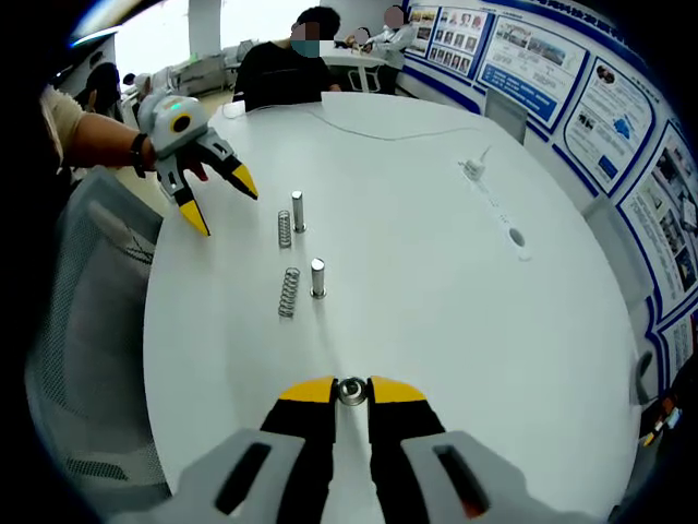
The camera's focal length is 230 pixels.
Prompt: In this picture, how far from the camera is the spot at x=181, y=204? I need it in centimetres. A rough figure will do.
Response: The spot at x=181, y=204 sits about 20 centimeters away.

Prompt: Find which of the spot at x=157, y=294 and the spot at x=240, y=211 lies farther from the camera.
Response: I think the spot at x=240, y=211.

Prompt: Distance of the spot at x=242, y=320 from the lens? I need it in centimetres. A rough figure will do.
Response: It's about 22 centimeters away.

